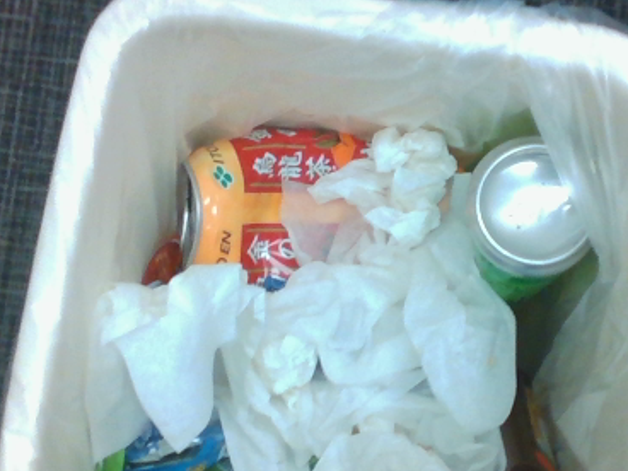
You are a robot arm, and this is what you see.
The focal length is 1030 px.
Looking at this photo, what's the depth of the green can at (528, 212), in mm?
roughly 402 millimeters
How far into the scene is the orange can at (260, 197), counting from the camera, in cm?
roughly 47 centimeters
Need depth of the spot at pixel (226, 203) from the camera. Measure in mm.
roughly 462 millimeters
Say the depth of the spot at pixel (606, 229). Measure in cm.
roughly 38 centimeters
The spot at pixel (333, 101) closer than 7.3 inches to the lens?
no
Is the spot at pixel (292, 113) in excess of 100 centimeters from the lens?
no
